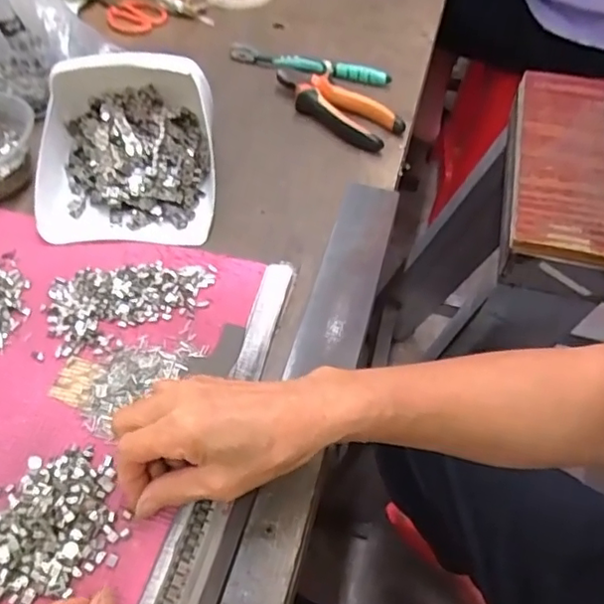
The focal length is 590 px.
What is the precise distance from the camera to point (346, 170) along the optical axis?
0.572m

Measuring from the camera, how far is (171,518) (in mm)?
362

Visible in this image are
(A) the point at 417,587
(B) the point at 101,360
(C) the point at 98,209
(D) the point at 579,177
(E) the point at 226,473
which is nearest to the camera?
(E) the point at 226,473

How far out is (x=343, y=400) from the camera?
1.114ft

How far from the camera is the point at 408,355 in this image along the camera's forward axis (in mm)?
1277

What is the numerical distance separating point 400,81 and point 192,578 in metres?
0.557

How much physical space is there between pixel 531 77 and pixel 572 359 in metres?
0.488

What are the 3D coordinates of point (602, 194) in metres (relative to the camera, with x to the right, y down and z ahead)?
(0.303, -0.109, 0.617)

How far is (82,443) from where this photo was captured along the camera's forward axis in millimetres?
387

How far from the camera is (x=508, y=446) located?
0.371 meters

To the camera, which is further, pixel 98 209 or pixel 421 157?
pixel 421 157

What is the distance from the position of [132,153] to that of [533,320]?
17.64 inches

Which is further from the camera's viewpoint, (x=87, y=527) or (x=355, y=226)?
(x=355, y=226)

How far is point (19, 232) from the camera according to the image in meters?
0.499

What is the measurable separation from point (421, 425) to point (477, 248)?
2.181ft

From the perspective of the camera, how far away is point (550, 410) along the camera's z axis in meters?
0.358

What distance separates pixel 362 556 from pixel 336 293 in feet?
2.362

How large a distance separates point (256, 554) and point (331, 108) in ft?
1.430

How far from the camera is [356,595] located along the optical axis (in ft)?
3.282

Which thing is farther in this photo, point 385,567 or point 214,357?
point 385,567

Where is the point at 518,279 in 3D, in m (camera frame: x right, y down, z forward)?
(0.218, -0.023, 0.614)

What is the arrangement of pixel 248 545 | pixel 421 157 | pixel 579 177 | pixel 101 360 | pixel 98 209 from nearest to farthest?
1. pixel 248 545
2. pixel 101 360
3. pixel 98 209
4. pixel 579 177
5. pixel 421 157

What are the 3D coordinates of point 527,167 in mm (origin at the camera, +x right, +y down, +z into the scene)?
(237, -142, 643)
